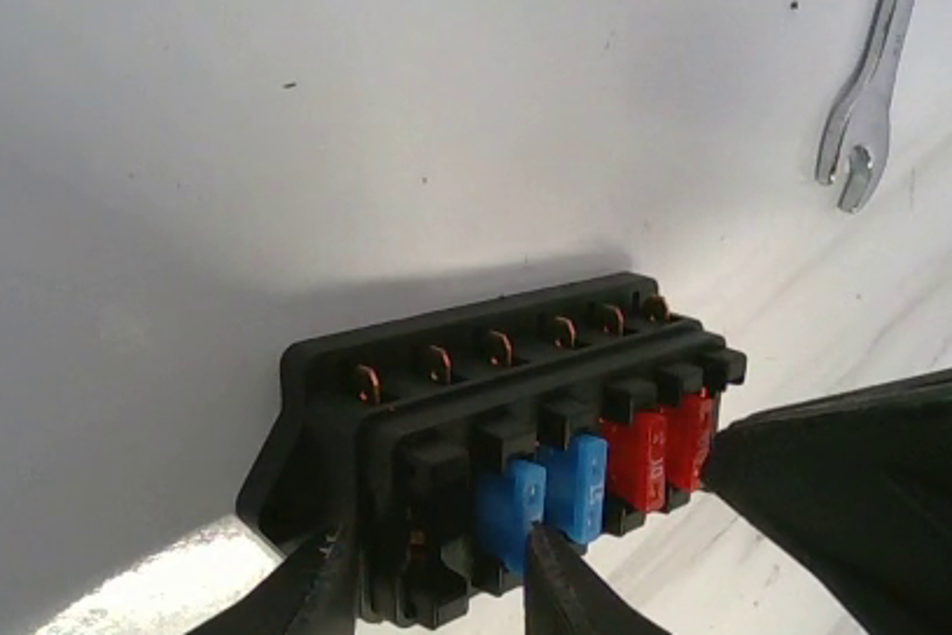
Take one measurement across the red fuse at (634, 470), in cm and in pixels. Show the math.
Real size ≈ 1.8 cm
Edges: (634, 414), (634, 507)
Size in pixels = 507 − 414 = 93 px
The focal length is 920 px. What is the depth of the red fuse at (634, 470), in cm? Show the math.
Distance from the camera = focal length × real size / size in pixels = 920 × 1.8 / 93 = 17.8 cm
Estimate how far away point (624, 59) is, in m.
0.188
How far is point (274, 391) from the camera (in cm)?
15.3
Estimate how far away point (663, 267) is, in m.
0.216
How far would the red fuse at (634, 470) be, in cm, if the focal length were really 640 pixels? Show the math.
Distance from the camera = focal length × real size / size in pixels = 640 × 1.8 / 93 = 12.4 cm
